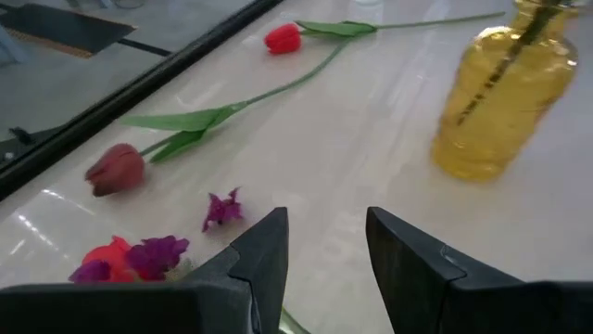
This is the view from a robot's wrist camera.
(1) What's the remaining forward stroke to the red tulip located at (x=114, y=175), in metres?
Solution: About 0.130 metres along the axis.
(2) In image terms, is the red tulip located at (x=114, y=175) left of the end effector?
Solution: yes
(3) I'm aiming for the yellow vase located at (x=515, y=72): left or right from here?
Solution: Going by the photo, right.
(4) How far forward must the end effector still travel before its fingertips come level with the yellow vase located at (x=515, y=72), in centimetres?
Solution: Roughly 9.3 centimetres.
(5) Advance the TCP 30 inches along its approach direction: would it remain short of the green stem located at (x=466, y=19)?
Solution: no
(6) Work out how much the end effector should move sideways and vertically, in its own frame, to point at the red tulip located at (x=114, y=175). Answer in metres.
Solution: You'd move 0.161 metres left and 0.032 metres down.
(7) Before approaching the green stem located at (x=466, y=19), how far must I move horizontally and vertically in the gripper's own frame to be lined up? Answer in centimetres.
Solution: You'd move 22.2 centimetres right and 11.1 centimetres up.
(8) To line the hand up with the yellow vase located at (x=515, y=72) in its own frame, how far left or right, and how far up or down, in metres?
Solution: It's 0.121 metres right and 0.049 metres up.
